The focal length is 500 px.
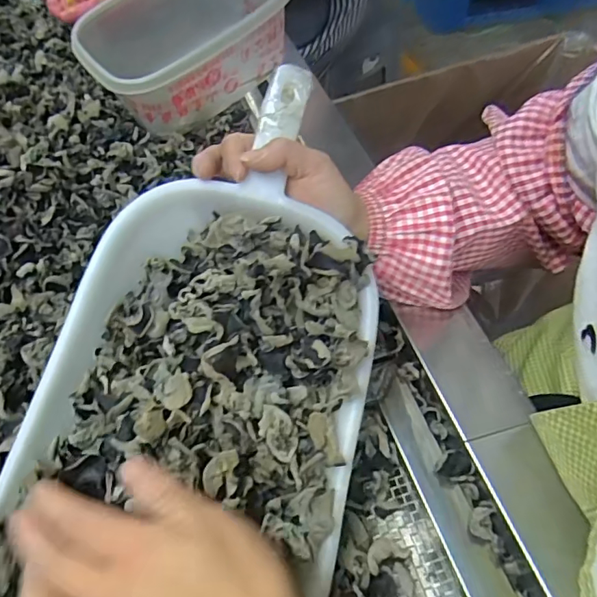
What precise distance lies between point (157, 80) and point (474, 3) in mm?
1725

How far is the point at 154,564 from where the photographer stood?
22.0cm

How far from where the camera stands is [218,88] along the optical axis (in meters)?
0.474

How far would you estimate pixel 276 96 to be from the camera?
0.318 m

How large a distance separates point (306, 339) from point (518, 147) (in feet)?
0.682

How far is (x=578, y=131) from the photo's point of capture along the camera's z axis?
0.327 meters

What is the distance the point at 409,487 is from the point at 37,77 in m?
0.501

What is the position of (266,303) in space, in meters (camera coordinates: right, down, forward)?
(-0.022, 0.003, 0.323)

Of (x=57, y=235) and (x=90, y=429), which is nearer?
(x=90, y=429)

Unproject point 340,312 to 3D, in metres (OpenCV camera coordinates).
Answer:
(0.023, 0.007, 0.302)

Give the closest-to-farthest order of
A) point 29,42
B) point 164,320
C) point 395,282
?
1. point 164,320
2. point 395,282
3. point 29,42

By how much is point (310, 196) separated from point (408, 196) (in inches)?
2.72

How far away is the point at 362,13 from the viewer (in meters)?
0.878

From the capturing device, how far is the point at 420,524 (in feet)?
1.084

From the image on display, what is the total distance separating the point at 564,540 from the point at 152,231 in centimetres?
30.8

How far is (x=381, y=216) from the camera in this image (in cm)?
33.7

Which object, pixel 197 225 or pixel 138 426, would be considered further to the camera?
pixel 197 225

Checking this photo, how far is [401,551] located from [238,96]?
1.394ft

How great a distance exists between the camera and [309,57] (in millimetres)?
826

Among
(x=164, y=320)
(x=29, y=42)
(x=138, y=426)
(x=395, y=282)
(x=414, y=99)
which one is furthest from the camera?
(x=414, y=99)

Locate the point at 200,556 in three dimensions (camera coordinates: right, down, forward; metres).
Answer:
(-0.042, 0.107, 0.218)

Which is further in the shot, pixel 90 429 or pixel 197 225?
pixel 197 225

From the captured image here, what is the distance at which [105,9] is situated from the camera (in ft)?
1.518
